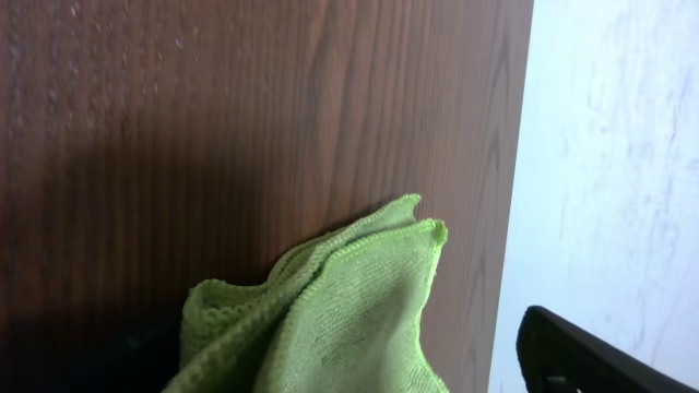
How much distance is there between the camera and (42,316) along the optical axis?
2.81 inches

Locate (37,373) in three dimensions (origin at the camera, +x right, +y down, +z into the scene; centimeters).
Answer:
(-6.5, 3.6, 7.2)

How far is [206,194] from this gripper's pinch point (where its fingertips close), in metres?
0.052

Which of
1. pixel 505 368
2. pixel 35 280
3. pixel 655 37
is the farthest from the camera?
pixel 505 368

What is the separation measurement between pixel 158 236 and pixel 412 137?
13.6cm

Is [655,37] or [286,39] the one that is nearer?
[286,39]

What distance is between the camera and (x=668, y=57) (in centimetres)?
35.9

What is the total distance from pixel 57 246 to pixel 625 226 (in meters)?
0.484

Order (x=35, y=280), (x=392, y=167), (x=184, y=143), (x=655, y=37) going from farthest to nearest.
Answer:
(x=655, y=37)
(x=392, y=167)
(x=184, y=143)
(x=35, y=280)

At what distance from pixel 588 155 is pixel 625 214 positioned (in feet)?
0.248

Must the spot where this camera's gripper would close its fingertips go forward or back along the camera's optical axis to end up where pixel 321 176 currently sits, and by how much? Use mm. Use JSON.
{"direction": "forward", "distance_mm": 40}

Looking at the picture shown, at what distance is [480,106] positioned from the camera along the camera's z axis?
0.897 feet

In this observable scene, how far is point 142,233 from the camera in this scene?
0.279ft

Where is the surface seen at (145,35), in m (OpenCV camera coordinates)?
(-0.047, -0.037, 0.079)

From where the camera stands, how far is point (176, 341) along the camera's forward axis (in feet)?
0.285

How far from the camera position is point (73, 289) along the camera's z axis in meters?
0.075

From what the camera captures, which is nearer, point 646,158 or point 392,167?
point 392,167

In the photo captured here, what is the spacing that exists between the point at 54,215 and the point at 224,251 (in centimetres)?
4.3

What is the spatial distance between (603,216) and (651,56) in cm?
17.4

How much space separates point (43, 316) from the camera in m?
0.072

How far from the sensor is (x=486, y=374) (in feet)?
1.475

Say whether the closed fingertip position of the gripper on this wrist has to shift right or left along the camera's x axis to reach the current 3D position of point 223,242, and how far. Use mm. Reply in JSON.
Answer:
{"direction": "left", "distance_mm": 37}

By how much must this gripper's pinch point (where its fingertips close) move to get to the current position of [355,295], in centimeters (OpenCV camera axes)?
(0.2, 0.4, 4.2)

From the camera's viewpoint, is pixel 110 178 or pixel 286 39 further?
pixel 286 39

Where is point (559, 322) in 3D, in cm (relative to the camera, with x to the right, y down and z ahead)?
(4.8, 2.9, 8.1)

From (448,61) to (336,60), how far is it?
10.8 centimetres

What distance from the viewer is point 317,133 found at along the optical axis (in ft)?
0.425
